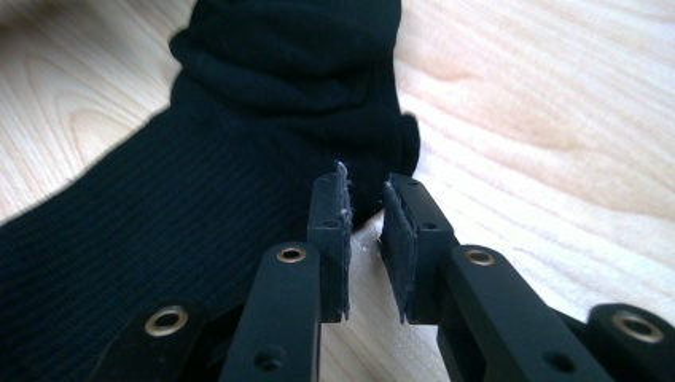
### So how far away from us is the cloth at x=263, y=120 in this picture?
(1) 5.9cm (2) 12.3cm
(2)

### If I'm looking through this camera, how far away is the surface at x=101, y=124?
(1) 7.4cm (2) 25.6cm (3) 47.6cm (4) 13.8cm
(4)

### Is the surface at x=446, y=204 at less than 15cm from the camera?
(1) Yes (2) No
(1)

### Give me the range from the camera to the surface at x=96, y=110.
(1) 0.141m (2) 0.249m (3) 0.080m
(1)

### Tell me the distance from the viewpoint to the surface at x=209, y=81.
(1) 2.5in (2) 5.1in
(2)

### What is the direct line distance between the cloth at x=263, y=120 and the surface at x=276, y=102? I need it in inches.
0.3in

